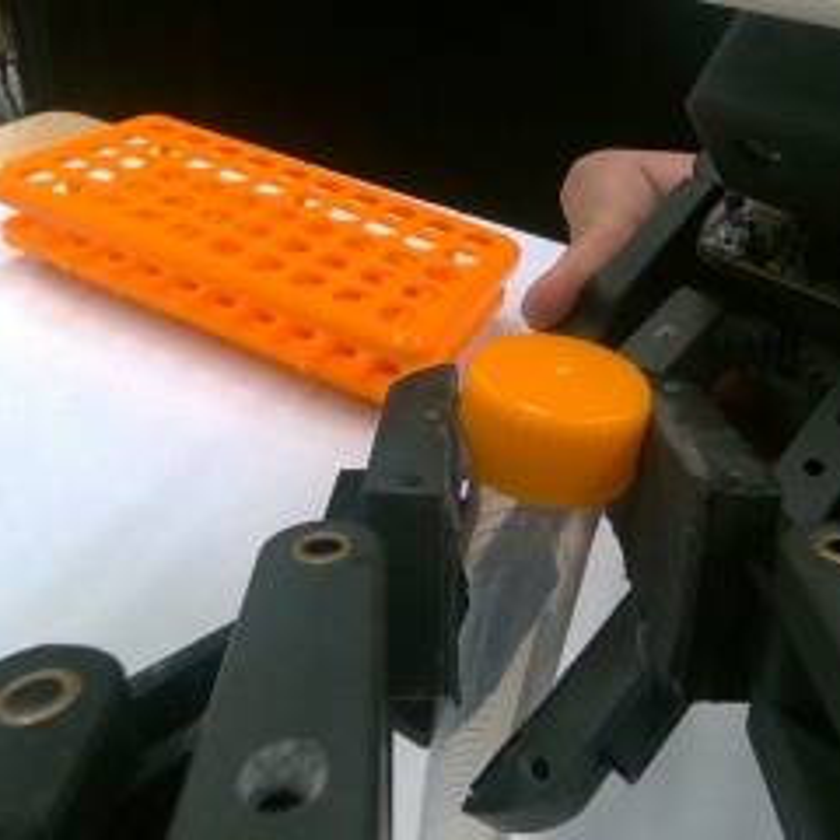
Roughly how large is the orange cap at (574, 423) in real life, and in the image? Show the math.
Real size: about 2.3 cm
Edge pixels: (461, 408), (645, 434)
Size in pixels = sqrt((645 - 461)^2 + (434 - 408)^2) = 186 px
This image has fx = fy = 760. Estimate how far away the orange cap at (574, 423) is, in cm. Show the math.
Depth = focal length * real size / size in pixels = 760 * 2.3 / 186 = 9.4 cm
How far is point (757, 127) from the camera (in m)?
0.103
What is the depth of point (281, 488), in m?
0.300
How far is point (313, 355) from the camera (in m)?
0.338
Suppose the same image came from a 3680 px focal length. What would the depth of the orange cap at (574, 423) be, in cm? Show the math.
Depth = focal length * real size / size in pixels = 3680 * 2.3 / 186 = 45.5 cm
